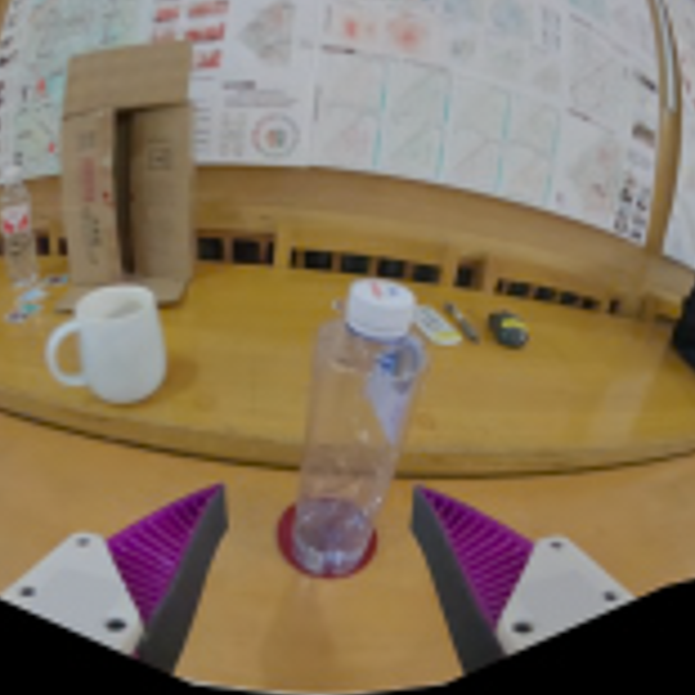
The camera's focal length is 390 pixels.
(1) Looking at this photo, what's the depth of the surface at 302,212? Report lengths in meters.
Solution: 0.730m
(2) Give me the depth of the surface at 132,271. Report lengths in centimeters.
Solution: 61.4cm
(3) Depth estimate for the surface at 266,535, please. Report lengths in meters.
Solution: 0.308m
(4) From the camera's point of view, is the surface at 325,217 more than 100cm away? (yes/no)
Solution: no
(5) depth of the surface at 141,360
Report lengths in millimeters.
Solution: 329mm
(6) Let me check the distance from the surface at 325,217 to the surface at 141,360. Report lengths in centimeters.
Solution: 50.7cm
